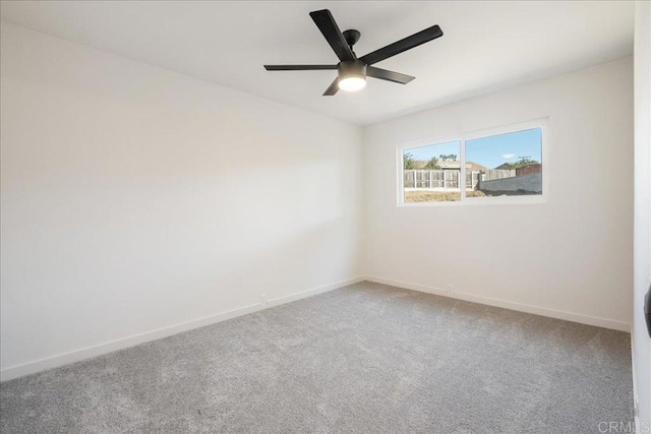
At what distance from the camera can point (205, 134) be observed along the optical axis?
3.12 meters

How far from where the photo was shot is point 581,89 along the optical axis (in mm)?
2904

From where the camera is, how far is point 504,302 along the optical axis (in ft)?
11.3

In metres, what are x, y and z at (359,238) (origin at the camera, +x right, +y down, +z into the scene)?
(0.57, 0.36, 4.86)

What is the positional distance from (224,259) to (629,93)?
14.0ft

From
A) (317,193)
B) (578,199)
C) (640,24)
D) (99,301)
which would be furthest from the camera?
(317,193)

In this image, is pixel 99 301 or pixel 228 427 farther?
pixel 99 301

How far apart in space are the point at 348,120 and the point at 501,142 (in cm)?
215

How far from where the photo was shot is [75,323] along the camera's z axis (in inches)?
94.2

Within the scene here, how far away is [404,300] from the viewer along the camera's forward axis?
3.84 m

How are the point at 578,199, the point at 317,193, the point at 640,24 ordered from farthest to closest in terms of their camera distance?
the point at 317,193 > the point at 578,199 > the point at 640,24

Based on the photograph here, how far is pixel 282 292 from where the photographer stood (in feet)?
12.4

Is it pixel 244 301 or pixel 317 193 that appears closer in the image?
pixel 244 301

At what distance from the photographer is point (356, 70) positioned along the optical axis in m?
2.19

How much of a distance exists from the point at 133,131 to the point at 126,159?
10.4 inches

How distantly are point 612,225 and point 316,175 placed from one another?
10.8 feet

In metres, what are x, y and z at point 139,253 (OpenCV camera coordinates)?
(-1.72, 0.34, 2.70)

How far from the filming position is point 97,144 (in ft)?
8.14

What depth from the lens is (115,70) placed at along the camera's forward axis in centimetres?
258

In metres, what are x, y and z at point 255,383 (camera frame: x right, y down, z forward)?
(-0.49, 1.17, 2.04)

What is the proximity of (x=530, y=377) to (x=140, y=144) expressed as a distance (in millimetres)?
3690

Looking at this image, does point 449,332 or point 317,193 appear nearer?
point 449,332

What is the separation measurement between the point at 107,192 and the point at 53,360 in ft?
4.54
